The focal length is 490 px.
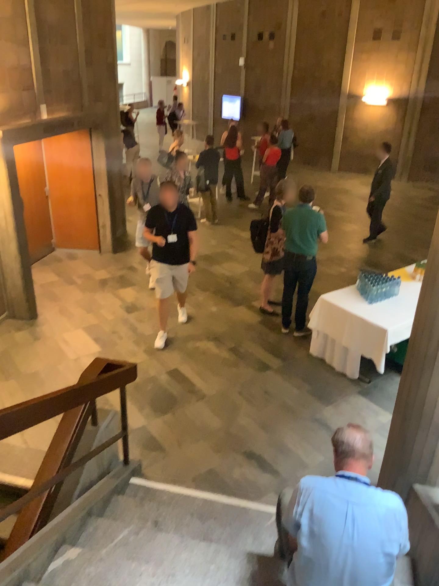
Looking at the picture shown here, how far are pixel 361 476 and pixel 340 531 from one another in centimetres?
30

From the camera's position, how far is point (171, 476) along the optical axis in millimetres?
3834

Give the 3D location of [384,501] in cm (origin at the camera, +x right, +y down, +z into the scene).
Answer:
(71, 93, 210)

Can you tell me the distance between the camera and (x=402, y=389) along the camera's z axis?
3080 millimetres

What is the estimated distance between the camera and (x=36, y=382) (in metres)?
4.60

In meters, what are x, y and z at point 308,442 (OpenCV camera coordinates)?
(0.79, 1.35, 4.25)

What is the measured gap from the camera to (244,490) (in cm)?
372

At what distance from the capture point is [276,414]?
4590 millimetres

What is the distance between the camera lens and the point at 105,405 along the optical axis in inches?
148

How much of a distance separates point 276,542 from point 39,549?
1.21 m

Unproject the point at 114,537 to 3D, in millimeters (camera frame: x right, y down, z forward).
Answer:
(-606, 1459, 2832)

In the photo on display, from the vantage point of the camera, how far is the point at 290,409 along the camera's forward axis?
4668 millimetres

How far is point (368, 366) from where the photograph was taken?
4.98 m

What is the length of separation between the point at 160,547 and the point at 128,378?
1084 millimetres

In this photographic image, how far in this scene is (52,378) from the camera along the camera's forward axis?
469cm

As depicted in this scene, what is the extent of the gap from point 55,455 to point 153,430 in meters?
1.66
